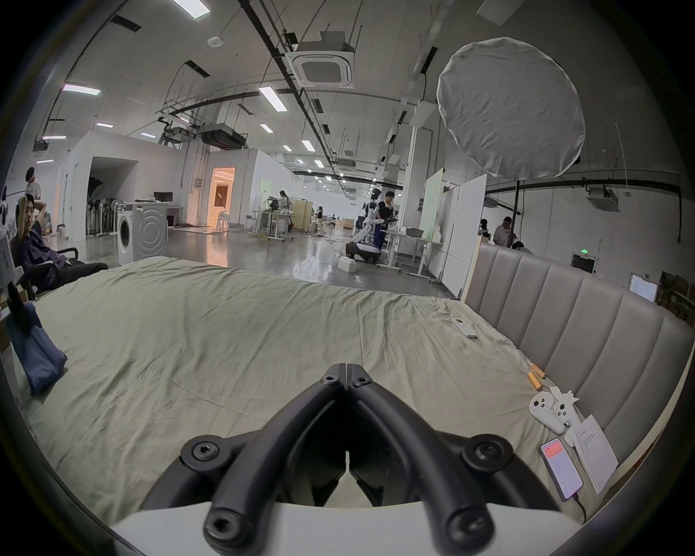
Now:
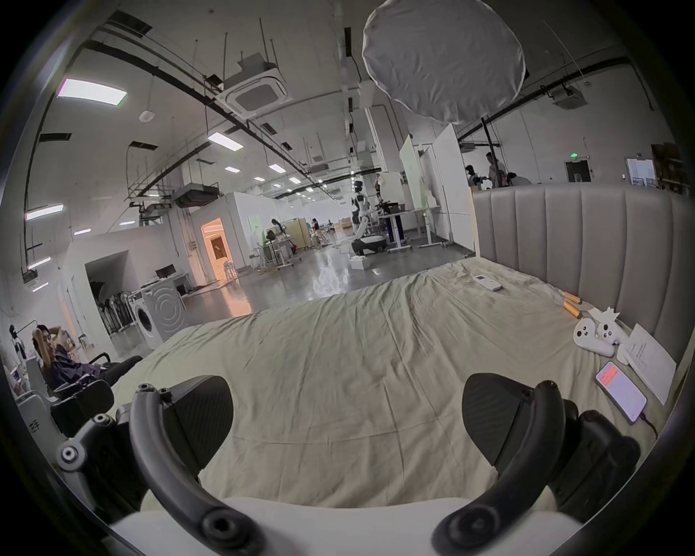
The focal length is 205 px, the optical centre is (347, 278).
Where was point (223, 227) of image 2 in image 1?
[234, 178]
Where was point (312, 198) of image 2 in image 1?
[327, 187]
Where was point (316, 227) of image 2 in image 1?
[319, 215]
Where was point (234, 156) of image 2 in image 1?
[274, 116]
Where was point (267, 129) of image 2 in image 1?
[316, 105]
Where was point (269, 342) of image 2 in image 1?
[237, 301]
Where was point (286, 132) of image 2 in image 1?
[332, 116]
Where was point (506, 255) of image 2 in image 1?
[489, 311]
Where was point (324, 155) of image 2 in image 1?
[356, 153]
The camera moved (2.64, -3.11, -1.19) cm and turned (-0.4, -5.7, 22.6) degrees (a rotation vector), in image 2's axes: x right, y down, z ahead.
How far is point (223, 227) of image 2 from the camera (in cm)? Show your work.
In image 1: (234, 178)
Lens distortion: too large to triangulate
Depth ≈ 638.5 cm
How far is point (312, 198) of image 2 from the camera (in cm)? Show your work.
In image 1: (327, 187)
Lens distortion: small
Corrected for the turn = (327, 187) rotated by (0.4, 5.7, -22.6) degrees = (314, 197)
Shift in x = 314 − 312 = 2 px, too small to triangulate
Depth ≈ 719.3 cm
